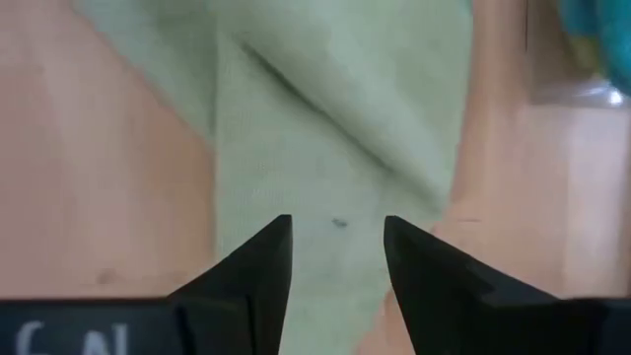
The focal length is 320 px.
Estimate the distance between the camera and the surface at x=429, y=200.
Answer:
Roughly 22.8 cm
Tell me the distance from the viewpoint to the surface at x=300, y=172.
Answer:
Roughly 20.6 cm
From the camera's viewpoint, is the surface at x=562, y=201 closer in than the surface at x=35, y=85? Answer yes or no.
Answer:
No
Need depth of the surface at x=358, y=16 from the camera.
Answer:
Roughly 20.2 cm
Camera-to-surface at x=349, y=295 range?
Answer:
Roughly 22.7 cm
